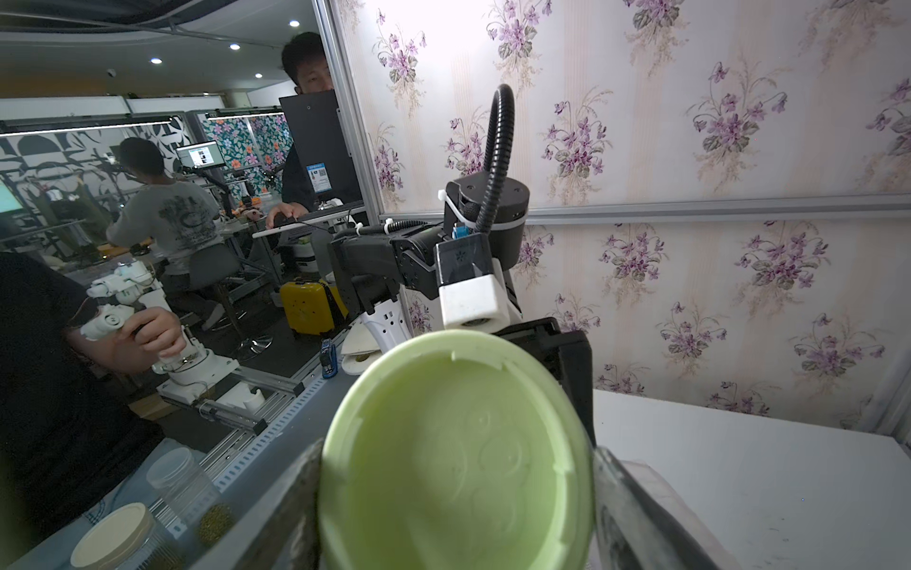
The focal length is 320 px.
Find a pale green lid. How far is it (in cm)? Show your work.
Pixel: (459, 454)
Opposite edges: (323, 449), (591, 449)
Apparent span = 591 - 323 = 268 px
Physical span ≈ 7.2 cm
Distance = focal length · physical span / apparent span = 320 · 7.2 / 268 = 8.6 cm
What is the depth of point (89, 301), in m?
0.69
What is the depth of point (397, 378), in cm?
9.1
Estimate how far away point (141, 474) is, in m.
0.72
